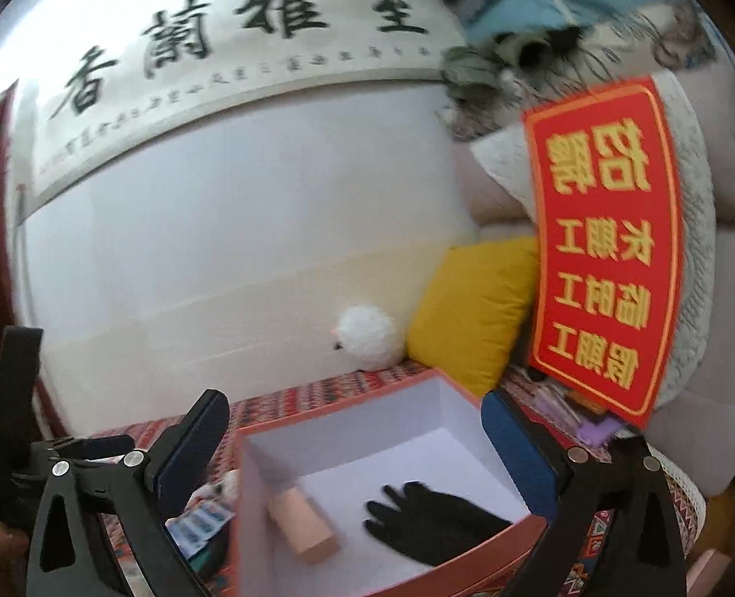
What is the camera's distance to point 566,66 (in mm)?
423

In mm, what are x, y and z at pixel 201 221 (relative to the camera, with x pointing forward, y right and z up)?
(782, -418, 198)

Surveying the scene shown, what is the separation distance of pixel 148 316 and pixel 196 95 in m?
0.633

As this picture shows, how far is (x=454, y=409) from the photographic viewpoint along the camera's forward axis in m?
0.502

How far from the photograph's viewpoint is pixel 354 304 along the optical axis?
88.8cm

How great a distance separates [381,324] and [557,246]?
454 mm

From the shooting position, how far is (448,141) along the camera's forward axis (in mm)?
887

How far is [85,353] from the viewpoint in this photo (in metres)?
0.740

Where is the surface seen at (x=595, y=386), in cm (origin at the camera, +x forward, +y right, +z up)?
(43.9, 36.1, -13.4)

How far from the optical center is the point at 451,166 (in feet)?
2.942

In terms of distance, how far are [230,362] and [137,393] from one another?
0.318 m

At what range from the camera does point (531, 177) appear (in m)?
0.545

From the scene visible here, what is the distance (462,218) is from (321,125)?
0.462 m

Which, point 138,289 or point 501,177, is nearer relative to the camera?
point 501,177

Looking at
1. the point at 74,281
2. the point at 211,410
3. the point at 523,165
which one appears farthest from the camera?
the point at 74,281

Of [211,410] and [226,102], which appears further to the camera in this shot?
[226,102]

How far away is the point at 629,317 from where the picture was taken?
37.6 centimetres

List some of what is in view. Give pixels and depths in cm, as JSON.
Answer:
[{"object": "black glove", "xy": [437, 519], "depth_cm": 35.5}, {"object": "blue blister pack", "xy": [198, 519], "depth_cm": 37.8}, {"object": "small peach block", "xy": [308, 529], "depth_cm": 35.5}]
